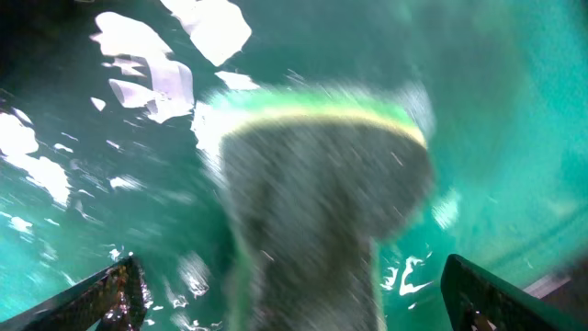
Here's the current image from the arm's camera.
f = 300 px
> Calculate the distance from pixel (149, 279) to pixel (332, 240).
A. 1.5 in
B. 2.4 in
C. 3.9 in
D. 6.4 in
B
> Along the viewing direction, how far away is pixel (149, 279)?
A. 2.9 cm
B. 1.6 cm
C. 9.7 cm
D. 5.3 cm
C
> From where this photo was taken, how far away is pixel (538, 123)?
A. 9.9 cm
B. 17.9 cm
A
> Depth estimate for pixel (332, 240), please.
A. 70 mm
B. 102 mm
B
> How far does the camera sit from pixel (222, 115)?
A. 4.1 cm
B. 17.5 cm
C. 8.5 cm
C
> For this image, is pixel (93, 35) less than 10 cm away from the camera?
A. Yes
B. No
A
